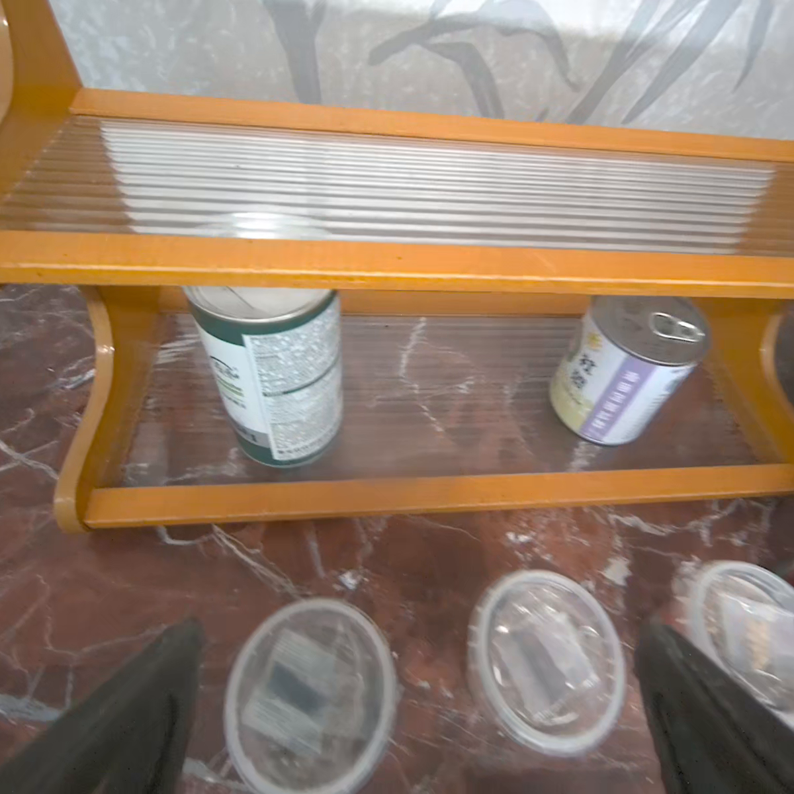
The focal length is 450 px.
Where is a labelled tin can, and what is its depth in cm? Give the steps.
Location: (639, 345)
Edges: (580, 329), (670, 394)
Apparent size = sqrt((670 - 580)**2 + (394 - 329)**2) = 111 px
True size ~ 6.8 cm
Distance from the camera = focal length * true size / apparent size = 450 * 6.8 / 111 = 27.6 cm
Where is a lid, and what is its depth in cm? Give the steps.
Location: (308, 706)
Edges: (225, 696), (396, 696)
Apparent size = 396 - 225 = 171 px
True size ~ 6.8 cm
Distance from the camera = focal length * true size / apparent size = 450 * 6.8 / 171 = 17.9 cm
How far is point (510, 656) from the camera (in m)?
0.201
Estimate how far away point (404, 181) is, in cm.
24.2
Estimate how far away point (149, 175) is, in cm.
22.0
